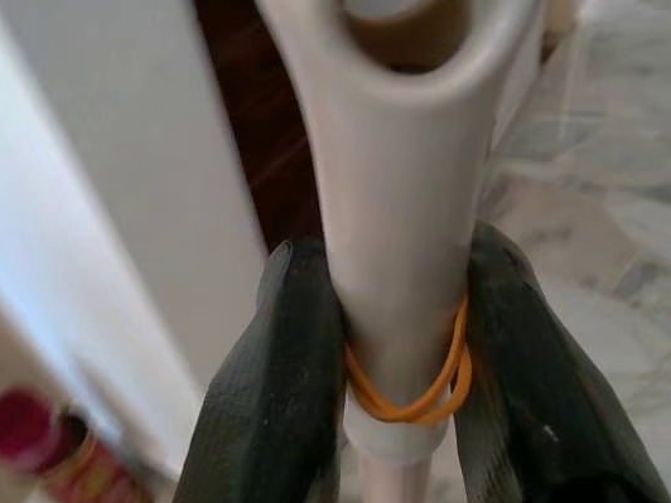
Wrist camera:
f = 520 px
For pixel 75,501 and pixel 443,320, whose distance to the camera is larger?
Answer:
pixel 75,501
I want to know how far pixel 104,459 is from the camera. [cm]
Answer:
79.1
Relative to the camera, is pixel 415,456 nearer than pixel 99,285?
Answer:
yes
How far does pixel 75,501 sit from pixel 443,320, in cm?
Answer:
89.1
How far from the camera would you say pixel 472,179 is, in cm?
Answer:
6.5
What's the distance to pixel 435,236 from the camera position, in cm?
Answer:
6.6
